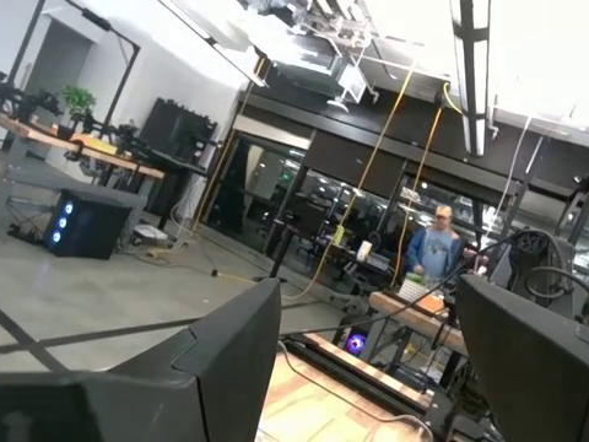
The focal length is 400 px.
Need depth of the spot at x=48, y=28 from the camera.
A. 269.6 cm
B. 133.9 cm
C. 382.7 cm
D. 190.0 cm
C
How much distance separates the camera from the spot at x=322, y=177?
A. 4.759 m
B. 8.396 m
A
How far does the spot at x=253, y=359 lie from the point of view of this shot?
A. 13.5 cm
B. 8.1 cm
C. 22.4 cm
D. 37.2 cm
B
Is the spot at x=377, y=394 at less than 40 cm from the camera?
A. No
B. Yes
A
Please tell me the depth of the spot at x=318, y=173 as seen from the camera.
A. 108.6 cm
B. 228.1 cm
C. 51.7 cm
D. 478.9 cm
D
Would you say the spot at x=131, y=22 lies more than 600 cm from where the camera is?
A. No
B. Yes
A
